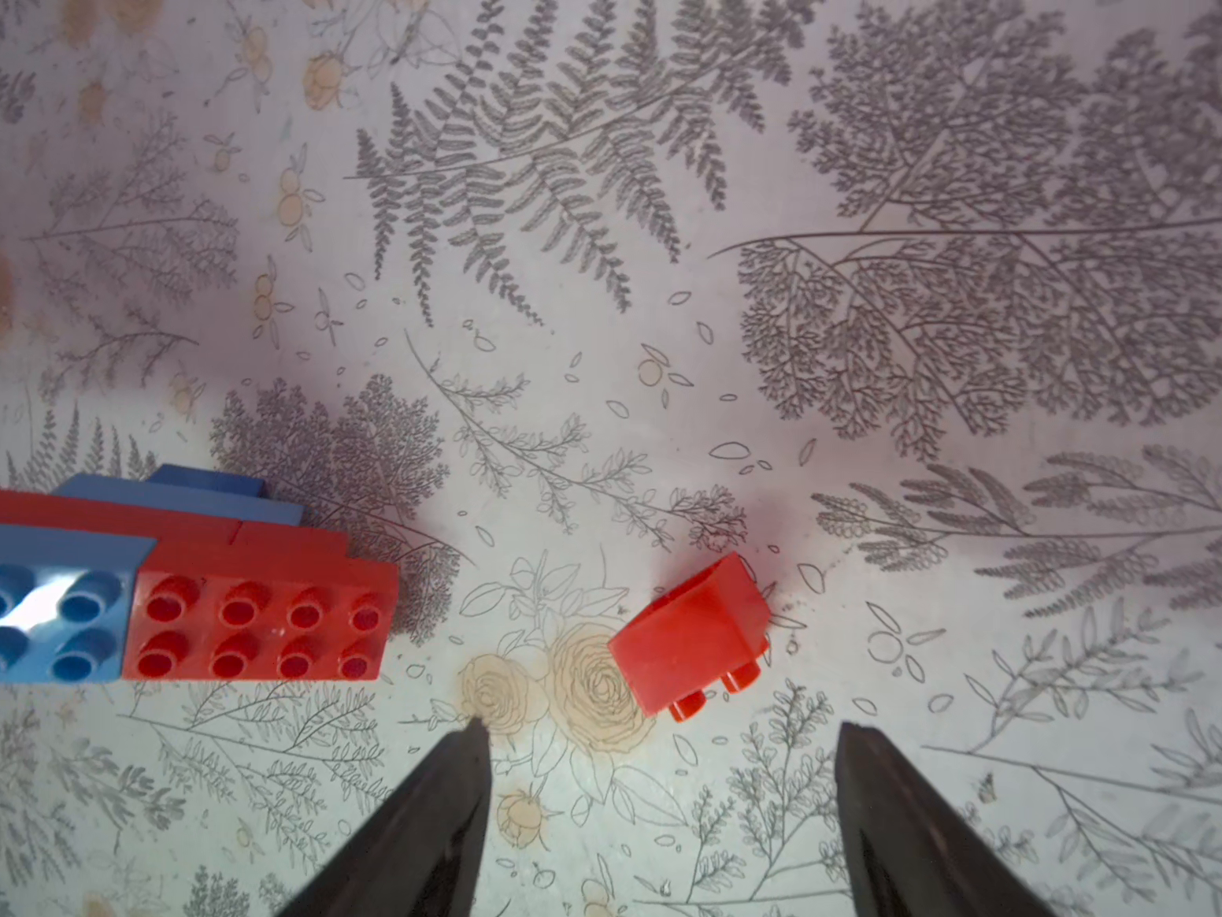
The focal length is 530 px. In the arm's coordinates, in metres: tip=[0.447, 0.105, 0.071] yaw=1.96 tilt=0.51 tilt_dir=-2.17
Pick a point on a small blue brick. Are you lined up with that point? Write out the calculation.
Small blue brick: at (55, 632)
Spot straight below the gripper: (715, 701)
Gap right in the image: about -0.154 m
Gap up in the image: about 0.010 m
Image right, in the arm's axes = (cos(yaw), sin(yaw)) = (cos(1.96), sin(1.96)) = (-0.379, 0.925)
Image up, in the arm's axes = (-sin(yaw), cos(yaw)) = (-0.925, -0.379)
Move = gap right * image right + gap up * image up = -0.154 * (-0.379, 0.925) + 0.010 * (-0.925, -0.379) = (0.049, -0.146) m
Goal = tip + move = (0.447, 0.105) + (0.049, -0.146) = (0.496, -0.041) m
Distance to move = sqrt(0.049^2 + (-0.146)^2) = 0.154 m
Lined up (within 0.02 m)? 0.154 >= 0.02, so no
